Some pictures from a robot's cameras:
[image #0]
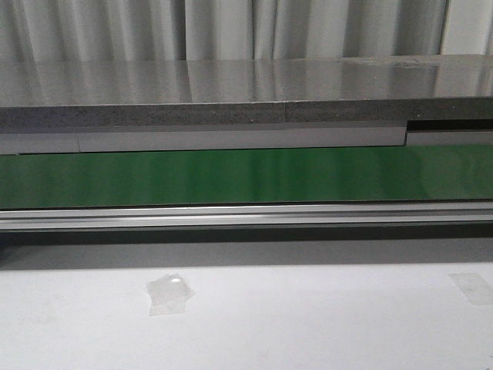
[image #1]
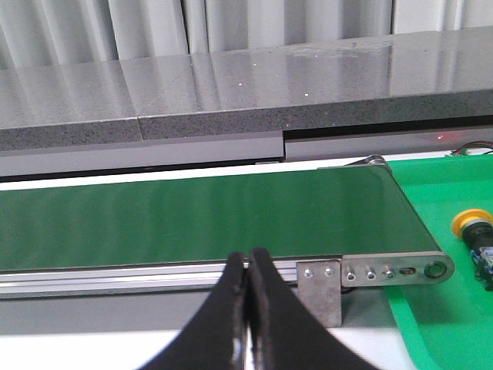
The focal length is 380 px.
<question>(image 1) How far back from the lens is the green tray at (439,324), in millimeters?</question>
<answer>Approximately 305mm</answer>
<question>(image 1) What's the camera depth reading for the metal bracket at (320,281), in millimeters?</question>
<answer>Approximately 296mm</answer>
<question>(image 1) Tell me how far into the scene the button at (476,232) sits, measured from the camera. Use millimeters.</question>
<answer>Approximately 357mm</answer>
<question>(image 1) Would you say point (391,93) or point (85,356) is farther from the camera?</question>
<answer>Point (391,93)</answer>
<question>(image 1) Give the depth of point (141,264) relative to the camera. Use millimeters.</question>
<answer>Approximately 304mm</answer>
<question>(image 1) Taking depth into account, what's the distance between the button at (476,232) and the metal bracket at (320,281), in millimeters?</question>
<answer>Approximately 172mm</answer>
